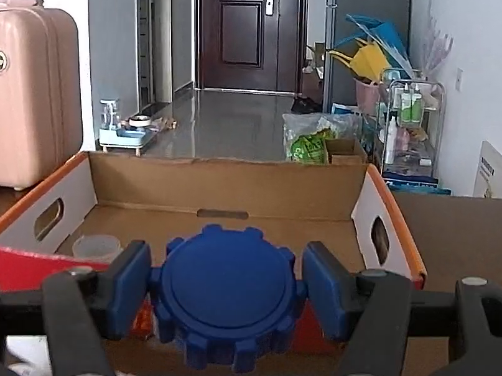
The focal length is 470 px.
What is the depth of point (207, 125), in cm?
374.2
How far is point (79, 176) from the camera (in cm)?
50.6
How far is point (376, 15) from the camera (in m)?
2.850
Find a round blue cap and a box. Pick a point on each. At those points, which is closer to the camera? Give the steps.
Round blue cap: at (227, 295), depth ≈ 11.6 cm
Box: at (155, 199), depth ≈ 53.7 cm
Comparison: 11.6 < 53.7
Closer to the camera: round blue cap
